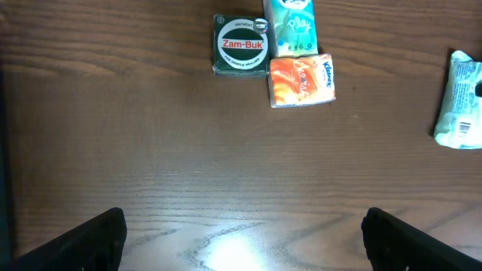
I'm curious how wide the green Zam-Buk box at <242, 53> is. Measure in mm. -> I'd say 59 millimetres.
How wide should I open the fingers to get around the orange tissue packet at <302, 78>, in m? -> It's about 0.073 metres across.
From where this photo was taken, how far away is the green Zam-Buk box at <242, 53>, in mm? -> I'd say 270 millimetres.
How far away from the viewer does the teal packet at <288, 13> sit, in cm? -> 26.7 centimetres, roughly.
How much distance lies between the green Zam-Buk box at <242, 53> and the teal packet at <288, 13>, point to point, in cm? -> Around 6.7 centimetres.
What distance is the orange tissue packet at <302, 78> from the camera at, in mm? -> Approximately 273 millimetres.
